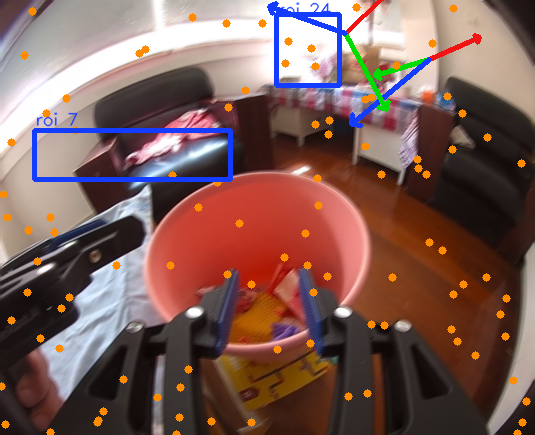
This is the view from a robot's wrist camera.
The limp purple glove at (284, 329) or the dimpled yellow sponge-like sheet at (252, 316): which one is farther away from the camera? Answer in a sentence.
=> Of the limp purple glove at (284, 329) and the dimpled yellow sponge-like sheet at (252, 316), the one farther from the camera is the dimpled yellow sponge-like sheet.
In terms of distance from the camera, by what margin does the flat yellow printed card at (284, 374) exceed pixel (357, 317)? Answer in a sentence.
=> The flat yellow printed card at (284, 374) sits deeper in the scene than pixel (357, 317), by 8 inches.
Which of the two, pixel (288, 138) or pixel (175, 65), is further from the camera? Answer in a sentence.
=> Comparing pixel (175, 65) and pixel (288, 138), the more distant object is pixel (288, 138).
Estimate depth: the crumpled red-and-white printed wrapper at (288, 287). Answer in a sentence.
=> Seen from the camera, the crumpled red-and-white printed wrapper at (288, 287) lies at a depth of 11 inches.
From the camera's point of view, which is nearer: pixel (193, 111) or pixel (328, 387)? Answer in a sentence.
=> Of pixel (193, 111) and pixel (328, 387), the one in front from the camera's view is pixel (328, 387).
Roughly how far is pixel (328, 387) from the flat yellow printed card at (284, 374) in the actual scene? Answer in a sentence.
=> The estimated distance from the flat yellow printed card at (284, 374) to pixel (328, 387) is 4 inches.
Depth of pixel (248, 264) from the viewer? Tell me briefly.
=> The distance from the camera to pixel (248, 264) is 13 inches.
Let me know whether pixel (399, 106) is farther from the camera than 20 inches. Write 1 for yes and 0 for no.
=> 1
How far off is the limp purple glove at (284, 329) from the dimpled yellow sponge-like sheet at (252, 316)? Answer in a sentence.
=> Measured in 3D, the distance from the dimpled yellow sponge-like sheet at (252, 316) to the limp purple glove at (284, 329) is 4 inches.
